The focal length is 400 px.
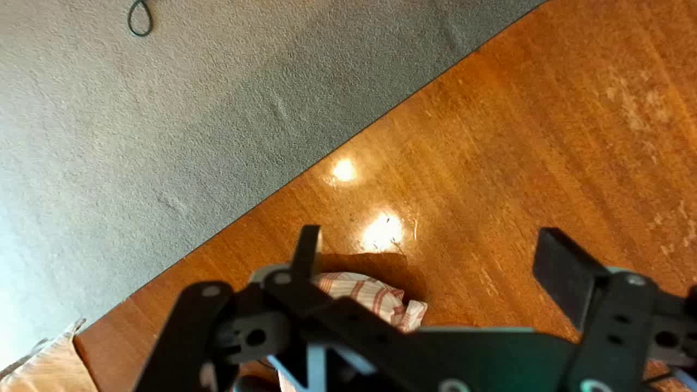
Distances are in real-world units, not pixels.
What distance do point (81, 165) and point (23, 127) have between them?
28.7 cm

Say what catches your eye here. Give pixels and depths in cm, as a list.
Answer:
- counter [473,169]: 44.1 cm
- striped cloth [370,288]: 48.2 cm

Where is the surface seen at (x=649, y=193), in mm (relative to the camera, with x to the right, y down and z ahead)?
(302, -5, 405)

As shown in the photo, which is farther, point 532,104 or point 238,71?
point 238,71

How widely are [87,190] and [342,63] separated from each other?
120.1 cm

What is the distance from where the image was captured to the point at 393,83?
1.269 meters

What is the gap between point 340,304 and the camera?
3.78 inches

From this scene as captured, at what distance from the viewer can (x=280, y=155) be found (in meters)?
1.424

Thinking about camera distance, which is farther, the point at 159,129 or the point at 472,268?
the point at 159,129

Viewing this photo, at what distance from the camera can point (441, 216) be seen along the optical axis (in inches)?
18.36

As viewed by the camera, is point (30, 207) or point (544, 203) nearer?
point (544, 203)

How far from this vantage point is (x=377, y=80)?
4.188 feet

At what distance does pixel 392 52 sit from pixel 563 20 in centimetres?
90.8

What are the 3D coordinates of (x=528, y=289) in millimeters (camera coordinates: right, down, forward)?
(209, 108, 470)

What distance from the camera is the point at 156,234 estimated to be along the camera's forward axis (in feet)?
5.420

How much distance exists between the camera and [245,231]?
0.536 m

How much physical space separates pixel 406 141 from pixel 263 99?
103.1 cm

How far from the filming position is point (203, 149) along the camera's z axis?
1485mm
